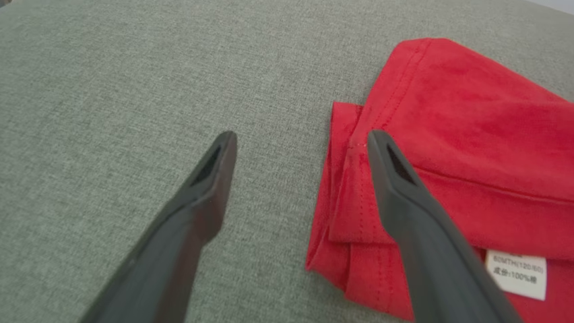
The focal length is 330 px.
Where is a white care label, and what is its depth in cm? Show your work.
Location: (515, 274)
Opposite edges: (513, 293), (518, 255)
Apparent size = √((518 − 513)² + (293 − 255)²) = 38 px
Real size ≈ 1.5 cm
Depth = focal length × real size ÷ apparent size = 330 × 1.5 ÷ 38 = 13.0 cm
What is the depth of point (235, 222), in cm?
14.1
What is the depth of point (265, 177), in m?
0.15
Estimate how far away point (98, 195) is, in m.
0.14
